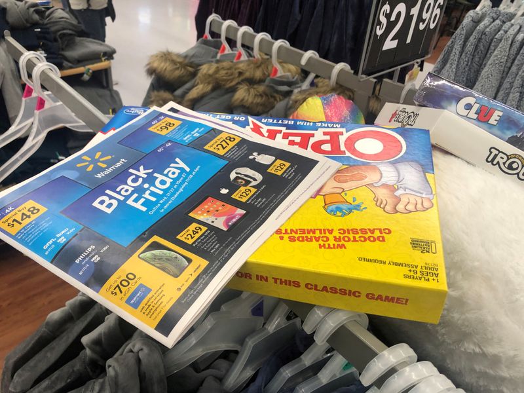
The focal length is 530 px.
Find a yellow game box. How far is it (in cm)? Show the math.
Position in the image: (357, 224)
Edges: (323, 122), (384, 315)
Apparent size = √((384 - 323)² + (315 - 122)²) = 202 px
Physical size ≈ 23.5 cm
Depth = focal length · physical size / apparent size = 530 · 23.5 / 202 = 61.7 cm
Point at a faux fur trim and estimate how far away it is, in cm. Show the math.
Position in the image: (232, 76)
Edges: (184, 97), (298, 67)
Apparent size = √((298 - 184)² + (97 - 67)²) = 118 px
Physical size ≈ 29.4 cm
Depth = focal length · physical size / apparent size = 530 · 29.4 / 118 = 132.1 cm
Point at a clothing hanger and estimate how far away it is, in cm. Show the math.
Position in the image: (219, 332)
Edges: (166, 366), (274, 298)
Apparent size = √((274 - 166)² + (366 - 298)²) = 128 px
Physical size ≈ 17.7 cm
Depth = focal length · physical size / apparent size = 530 · 17.7 / 128 = 73.3 cm
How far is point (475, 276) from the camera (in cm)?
61.6
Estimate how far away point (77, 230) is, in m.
0.638
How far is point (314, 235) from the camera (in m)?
0.620
